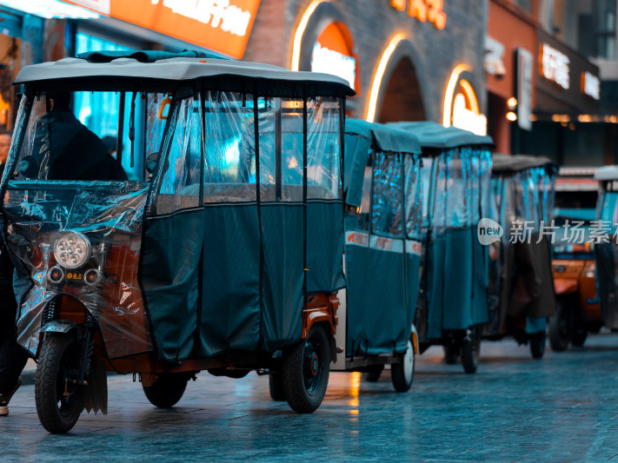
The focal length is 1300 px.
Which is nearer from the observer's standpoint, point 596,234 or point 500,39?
point 596,234

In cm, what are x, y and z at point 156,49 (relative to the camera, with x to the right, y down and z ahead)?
(-196, -235, 1680)

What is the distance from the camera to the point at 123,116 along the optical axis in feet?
29.6

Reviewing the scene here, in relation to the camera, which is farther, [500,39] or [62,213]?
[500,39]

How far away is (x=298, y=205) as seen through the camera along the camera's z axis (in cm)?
949

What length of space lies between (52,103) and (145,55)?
0.71 metres

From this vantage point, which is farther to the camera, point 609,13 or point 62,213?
point 609,13

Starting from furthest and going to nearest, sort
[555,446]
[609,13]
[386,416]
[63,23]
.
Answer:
[609,13]
[63,23]
[386,416]
[555,446]

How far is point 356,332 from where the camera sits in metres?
10.7

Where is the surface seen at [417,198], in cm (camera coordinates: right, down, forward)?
(103, -31, 1232)

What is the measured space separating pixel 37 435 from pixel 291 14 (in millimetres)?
10934

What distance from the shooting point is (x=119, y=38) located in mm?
16228

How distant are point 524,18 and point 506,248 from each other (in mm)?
16475

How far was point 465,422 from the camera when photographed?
9.36 m

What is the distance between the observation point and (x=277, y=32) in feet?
59.2

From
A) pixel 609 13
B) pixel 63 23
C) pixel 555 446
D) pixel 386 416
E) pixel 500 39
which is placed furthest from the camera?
pixel 609 13

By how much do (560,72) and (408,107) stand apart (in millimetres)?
11918

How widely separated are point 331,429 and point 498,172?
7.73 metres

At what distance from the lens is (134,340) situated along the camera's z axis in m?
8.25

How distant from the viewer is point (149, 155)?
335 inches

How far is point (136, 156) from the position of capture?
355 inches

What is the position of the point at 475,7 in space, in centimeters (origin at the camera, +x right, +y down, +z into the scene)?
(344, -462, 2683)

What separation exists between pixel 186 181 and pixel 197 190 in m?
0.12
